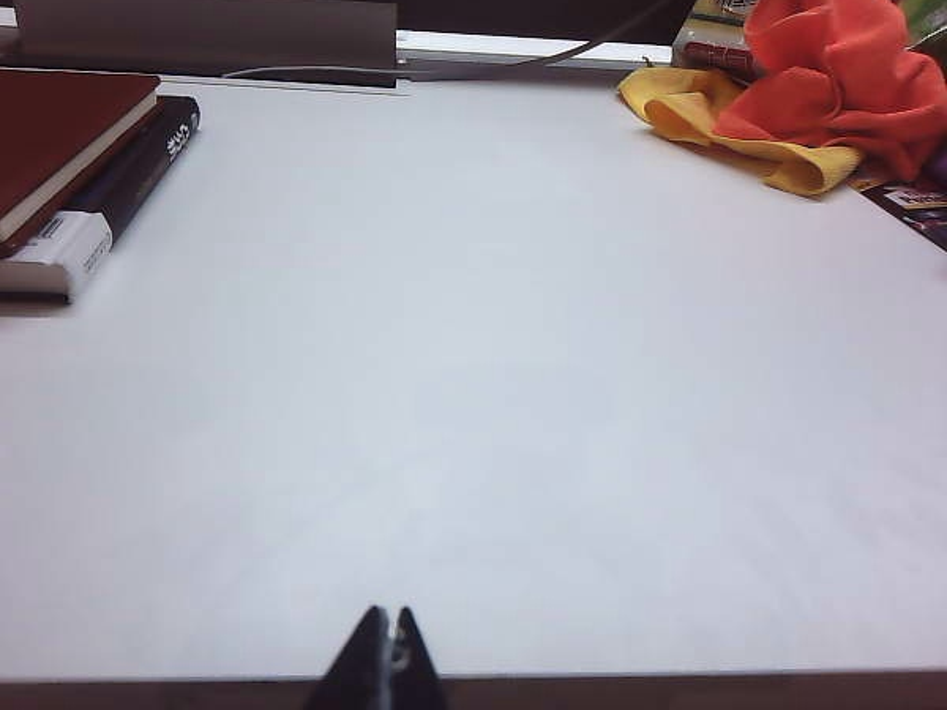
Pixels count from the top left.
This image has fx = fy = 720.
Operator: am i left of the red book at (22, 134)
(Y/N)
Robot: N
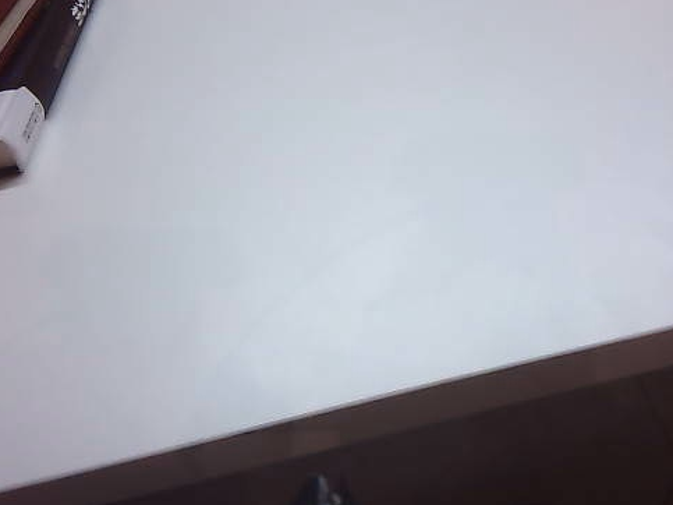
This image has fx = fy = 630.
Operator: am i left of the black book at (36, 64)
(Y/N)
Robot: N
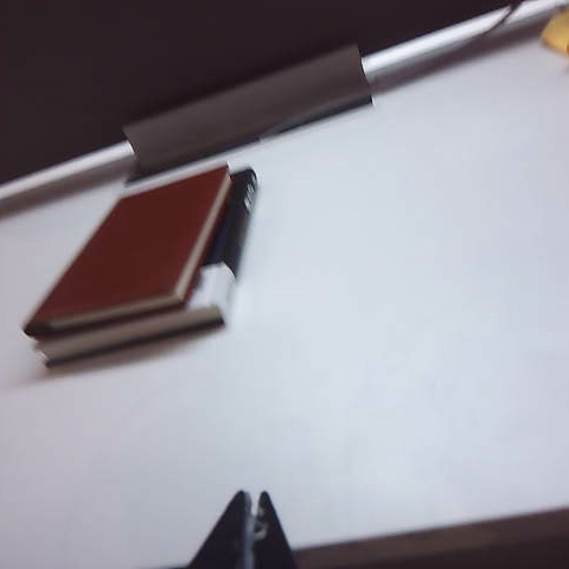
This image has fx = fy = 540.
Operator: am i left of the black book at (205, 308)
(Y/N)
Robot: N
